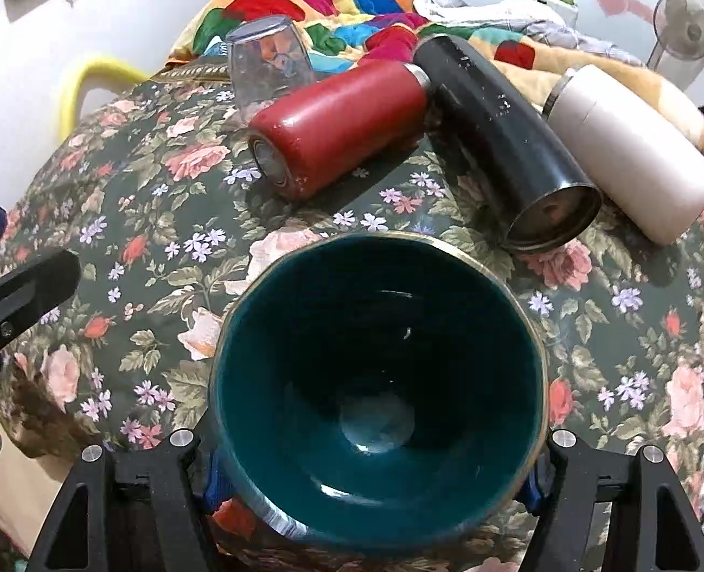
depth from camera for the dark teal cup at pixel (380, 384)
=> 11.8 centimeters.
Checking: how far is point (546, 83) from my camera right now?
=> 42.8 centimeters.
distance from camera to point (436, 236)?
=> 18.2 centimeters.
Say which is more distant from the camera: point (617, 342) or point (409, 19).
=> Point (409, 19).
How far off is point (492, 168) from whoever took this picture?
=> 15.9 centimeters.
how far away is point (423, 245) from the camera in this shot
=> 7.7 centimeters.
